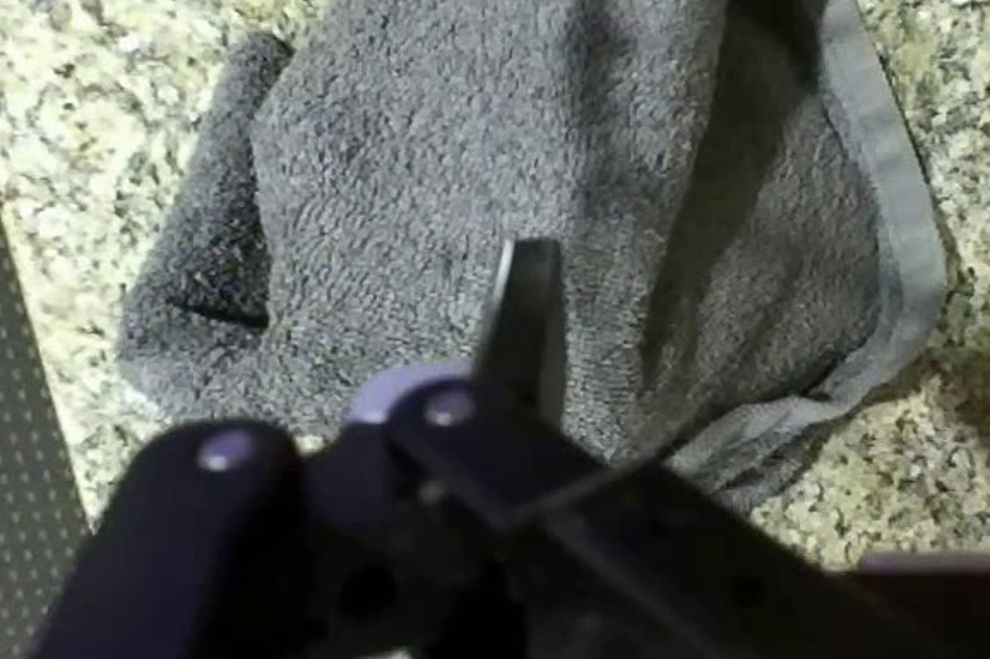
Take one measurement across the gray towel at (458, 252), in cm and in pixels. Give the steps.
Physical size ≈ 26.9 cm
Endpoints: (172, 410), (862, 30)
Apparent size = √((862 - 172)² + (410 - 30)²) = 788 px
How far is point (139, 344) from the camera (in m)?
0.350
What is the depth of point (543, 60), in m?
0.340
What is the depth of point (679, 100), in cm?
33.9
